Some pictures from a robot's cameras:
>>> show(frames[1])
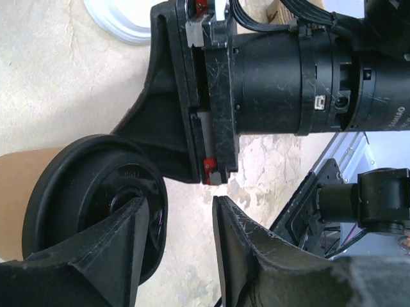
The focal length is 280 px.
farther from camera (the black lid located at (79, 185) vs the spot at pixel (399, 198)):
the spot at pixel (399, 198)
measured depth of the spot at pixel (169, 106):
16 centimeters
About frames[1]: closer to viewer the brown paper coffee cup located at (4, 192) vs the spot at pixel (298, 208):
the brown paper coffee cup located at (4, 192)
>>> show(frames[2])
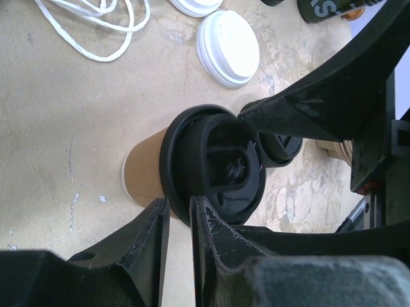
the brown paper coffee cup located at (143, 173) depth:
20 centimeters
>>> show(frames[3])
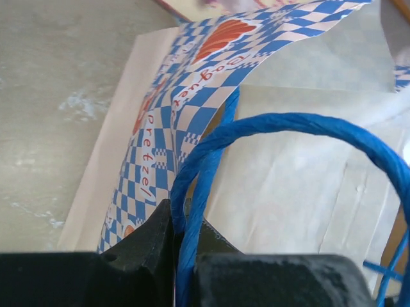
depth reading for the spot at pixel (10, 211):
33 centimeters
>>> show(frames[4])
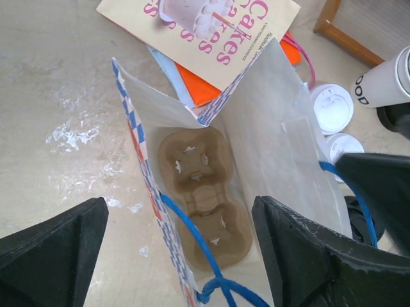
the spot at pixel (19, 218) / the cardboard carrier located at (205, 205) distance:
28 centimeters
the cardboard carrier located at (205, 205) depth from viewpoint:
42 centimeters
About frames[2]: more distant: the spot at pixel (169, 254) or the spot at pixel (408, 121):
the spot at pixel (169, 254)
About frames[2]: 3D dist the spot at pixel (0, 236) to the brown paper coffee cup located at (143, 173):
11 centimeters
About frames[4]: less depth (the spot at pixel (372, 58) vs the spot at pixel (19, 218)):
the spot at pixel (19, 218)
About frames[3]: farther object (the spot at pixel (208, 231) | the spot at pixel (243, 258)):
the spot at pixel (208, 231)
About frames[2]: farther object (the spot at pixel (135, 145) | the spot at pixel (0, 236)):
the spot at pixel (135, 145)
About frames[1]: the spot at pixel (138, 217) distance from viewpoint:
12 centimeters
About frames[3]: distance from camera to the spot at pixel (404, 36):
65 centimeters
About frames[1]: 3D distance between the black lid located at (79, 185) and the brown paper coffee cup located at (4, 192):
5 centimeters
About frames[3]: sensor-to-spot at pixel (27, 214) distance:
34 centimeters
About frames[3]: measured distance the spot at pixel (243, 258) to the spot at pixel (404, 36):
81 centimeters
